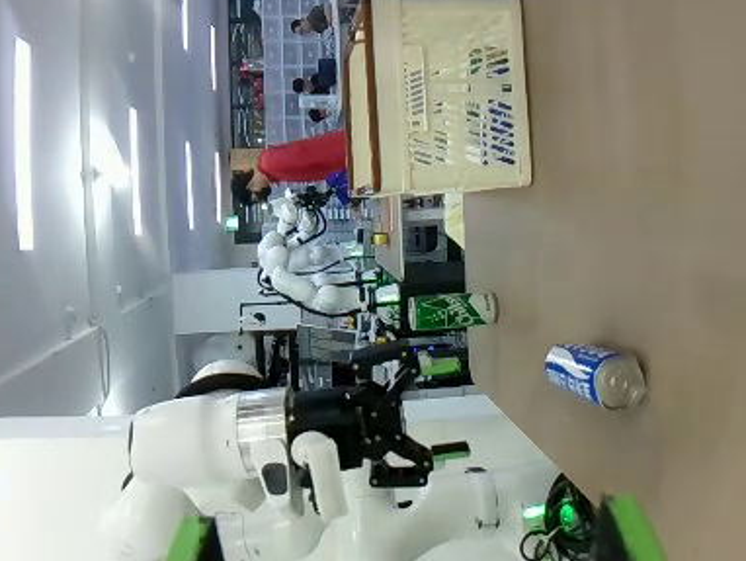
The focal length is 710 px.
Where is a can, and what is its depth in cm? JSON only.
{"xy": [600, 374], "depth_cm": 56.4}
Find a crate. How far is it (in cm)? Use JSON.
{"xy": [440, 61], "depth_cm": 79.7}
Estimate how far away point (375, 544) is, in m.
1.04
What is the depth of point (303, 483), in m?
0.63
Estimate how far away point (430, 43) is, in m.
0.80
